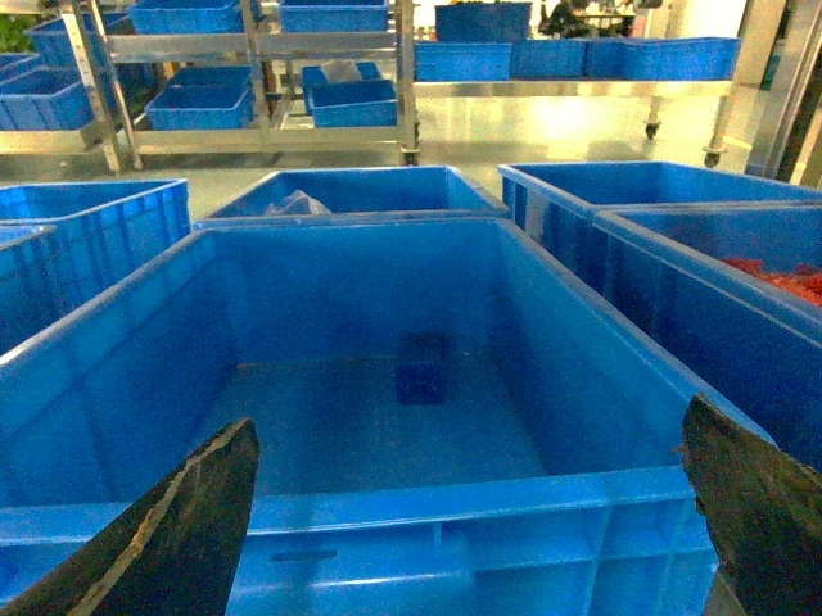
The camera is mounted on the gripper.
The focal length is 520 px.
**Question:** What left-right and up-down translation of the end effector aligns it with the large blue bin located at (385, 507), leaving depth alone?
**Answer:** The move is 1.8 centimeters left and 5.2 centimeters down.

